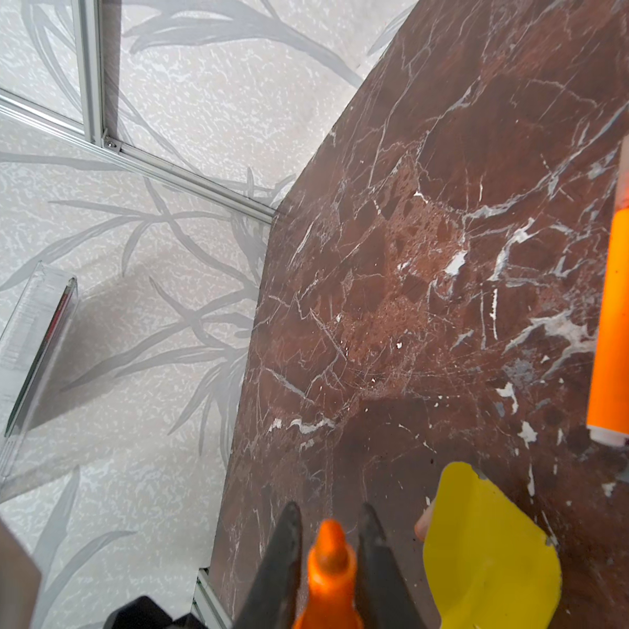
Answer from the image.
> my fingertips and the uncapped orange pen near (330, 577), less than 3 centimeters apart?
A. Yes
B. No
A. Yes
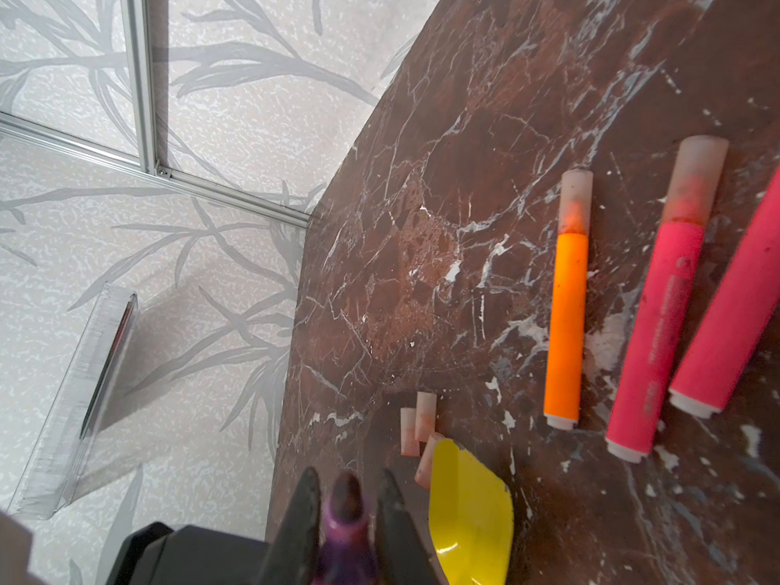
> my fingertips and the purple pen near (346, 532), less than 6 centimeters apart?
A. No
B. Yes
B. Yes
